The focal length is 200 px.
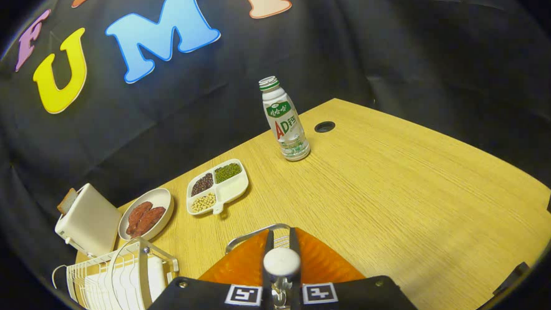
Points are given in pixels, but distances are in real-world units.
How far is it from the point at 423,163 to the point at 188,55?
28.15 inches

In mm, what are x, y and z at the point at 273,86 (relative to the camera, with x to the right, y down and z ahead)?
(-4, -140, 347)

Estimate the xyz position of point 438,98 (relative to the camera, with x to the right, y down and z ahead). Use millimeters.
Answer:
(537, -212, 490)

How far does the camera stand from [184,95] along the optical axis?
1.966 ft

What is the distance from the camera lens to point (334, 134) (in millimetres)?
482

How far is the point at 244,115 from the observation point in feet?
2.282

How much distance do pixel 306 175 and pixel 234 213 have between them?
0.511 feet

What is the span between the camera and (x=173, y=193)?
20.23 inches

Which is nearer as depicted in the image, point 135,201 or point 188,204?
point 188,204

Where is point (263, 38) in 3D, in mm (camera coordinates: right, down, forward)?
(-48, -456, 596)

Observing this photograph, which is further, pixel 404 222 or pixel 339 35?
pixel 339 35

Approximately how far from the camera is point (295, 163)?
1.411 feet

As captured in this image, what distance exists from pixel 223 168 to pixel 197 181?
0.080 metres

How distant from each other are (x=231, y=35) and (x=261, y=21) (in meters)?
0.124

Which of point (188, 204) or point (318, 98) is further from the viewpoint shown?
point (318, 98)

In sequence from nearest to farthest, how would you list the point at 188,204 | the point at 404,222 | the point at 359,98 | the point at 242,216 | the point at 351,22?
the point at 404,222 → the point at 242,216 → the point at 188,204 → the point at 351,22 → the point at 359,98

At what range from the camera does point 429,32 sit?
36.9 cm

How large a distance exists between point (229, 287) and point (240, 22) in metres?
0.763

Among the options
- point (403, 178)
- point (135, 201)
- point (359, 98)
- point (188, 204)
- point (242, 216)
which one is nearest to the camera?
point (403, 178)

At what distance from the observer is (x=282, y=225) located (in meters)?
0.285

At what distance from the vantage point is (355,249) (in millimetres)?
204

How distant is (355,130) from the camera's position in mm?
457

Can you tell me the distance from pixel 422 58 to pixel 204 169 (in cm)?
78.9
